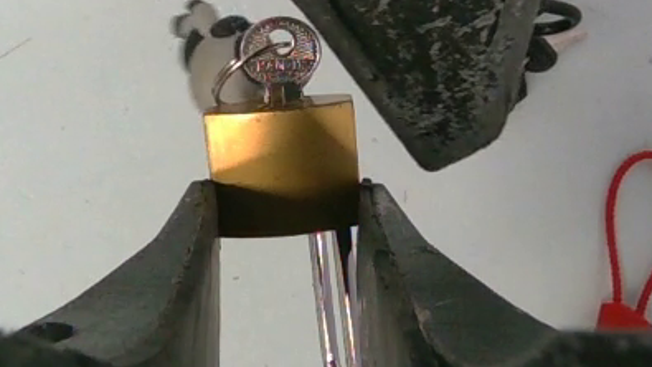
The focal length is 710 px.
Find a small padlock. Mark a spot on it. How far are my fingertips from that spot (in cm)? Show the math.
Where the fingertips would meet: pixel (294, 194), depth ≈ 14.9 cm
Small padlock: pixel (283, 138), depth ≈ 13.8 cm
Ahead = object depth − fingertip depth = 13.8 − 14.9 = -1.1 cm
Right of the fingertips ≈ -0.2 cm
Down from the fingertips ≈ -1.2 cm
Straight-line distance = √(ahead² + right² + down²) = √((-1.1)² + (-0.2)² + (-1.2)²) = 1.6 cm
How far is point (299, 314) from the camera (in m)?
0.373
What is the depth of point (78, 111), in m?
0.354
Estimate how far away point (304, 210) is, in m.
0.139
